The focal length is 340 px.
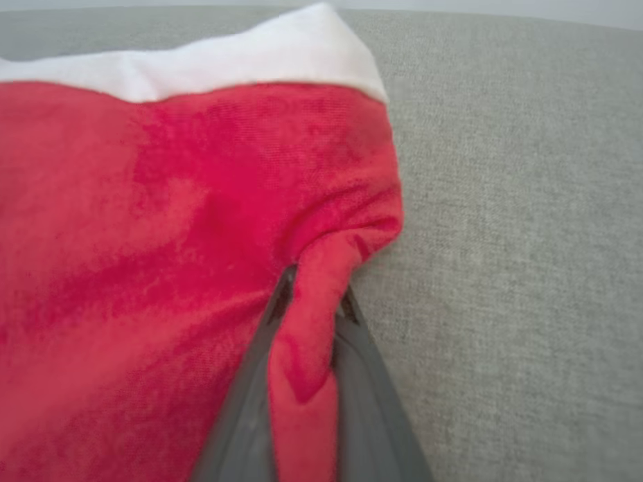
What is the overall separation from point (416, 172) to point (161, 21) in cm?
20.9

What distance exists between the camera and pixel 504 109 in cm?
14.8

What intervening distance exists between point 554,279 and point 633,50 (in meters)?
0.182

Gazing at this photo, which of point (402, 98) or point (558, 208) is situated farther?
point (402, 98)

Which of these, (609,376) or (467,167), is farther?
(467,167)

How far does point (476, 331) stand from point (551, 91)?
13.2 centimetres

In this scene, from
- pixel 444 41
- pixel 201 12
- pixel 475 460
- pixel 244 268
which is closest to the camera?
pixel 475 460

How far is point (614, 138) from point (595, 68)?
0.062m

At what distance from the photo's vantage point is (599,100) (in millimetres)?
152

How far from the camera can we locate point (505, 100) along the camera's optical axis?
152mm

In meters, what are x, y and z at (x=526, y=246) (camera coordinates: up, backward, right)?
(-0.002, -0.107, 0.066)

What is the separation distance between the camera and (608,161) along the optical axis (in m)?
0.128

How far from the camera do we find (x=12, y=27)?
0.233m

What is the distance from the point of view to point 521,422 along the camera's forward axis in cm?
8.2

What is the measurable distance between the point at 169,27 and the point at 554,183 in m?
0.237

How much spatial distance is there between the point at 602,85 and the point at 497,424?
17.3 centimetres

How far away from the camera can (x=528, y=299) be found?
0.321ft

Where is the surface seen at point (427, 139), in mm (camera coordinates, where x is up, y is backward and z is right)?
(41, -136, 43)

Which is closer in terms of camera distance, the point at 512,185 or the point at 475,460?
the point at 475,460

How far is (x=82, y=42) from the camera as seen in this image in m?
0.206

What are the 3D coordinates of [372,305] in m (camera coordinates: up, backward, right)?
(-0.018, -0.099, 0.015)

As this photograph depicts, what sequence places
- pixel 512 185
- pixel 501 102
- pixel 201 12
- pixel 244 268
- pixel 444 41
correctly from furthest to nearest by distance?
pixel 201 12
pixel 444 41
pixel 501 102
pixel 512 185
pixel 244 268

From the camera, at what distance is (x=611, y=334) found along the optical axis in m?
0.092
